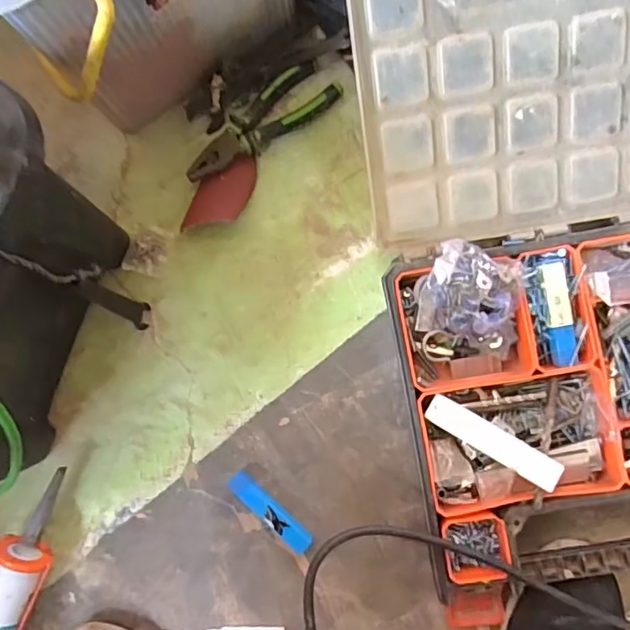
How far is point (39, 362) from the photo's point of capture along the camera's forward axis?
0.507m

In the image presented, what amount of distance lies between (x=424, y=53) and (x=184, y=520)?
1.567 ft

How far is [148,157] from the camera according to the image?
58.1 centimetres

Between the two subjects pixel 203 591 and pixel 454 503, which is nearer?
pixel 454 503

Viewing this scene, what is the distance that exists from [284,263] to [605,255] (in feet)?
0.985

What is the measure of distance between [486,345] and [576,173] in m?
0.174

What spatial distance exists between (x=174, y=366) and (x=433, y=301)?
0.866ft

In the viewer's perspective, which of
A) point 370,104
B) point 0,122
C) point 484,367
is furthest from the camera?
point 484,367

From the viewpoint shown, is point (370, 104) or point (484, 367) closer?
point (370, 104)

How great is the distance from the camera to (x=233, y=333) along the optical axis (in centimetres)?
55.6

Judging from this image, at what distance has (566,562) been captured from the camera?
48.4cm

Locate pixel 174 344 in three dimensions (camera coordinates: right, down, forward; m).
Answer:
(-0.142, 0.030, 0.560)

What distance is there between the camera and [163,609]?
0.535m

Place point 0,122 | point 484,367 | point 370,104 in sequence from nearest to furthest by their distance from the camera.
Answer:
1. point 0,122
2. point 370,104
3. point 484,367

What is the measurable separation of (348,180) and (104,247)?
24.6 centimetres

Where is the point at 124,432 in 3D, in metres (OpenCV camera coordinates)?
(-0.192, 0.118, 0.557)

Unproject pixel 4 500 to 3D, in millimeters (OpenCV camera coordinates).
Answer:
(-320, 191, 570)

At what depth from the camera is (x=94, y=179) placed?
0.582 meters

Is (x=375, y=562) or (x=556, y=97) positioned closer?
(x=556, y=97)

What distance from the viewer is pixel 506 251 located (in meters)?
0.495

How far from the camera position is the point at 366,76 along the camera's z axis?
45.7 centimetres

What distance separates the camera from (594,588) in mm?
490

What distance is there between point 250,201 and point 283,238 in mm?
52
